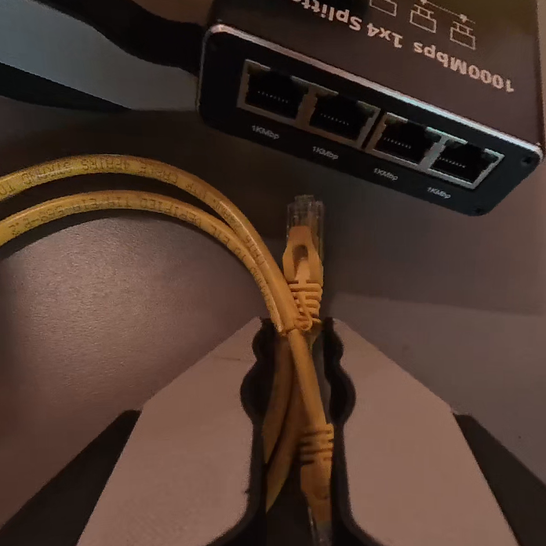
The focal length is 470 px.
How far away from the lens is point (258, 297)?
0.160 m

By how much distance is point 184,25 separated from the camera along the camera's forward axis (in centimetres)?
15.3

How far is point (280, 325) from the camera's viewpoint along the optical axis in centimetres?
14.6

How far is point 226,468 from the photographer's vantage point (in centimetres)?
7.7

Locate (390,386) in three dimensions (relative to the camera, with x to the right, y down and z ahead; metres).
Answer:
(0.026, 0.026, 0.099)

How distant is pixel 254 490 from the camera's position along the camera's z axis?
7.2 centimetres

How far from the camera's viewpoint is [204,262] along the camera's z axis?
165mm

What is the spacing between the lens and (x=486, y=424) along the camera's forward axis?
14.1 centimetres

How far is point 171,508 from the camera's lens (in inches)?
2.72

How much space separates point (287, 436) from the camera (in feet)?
0.438
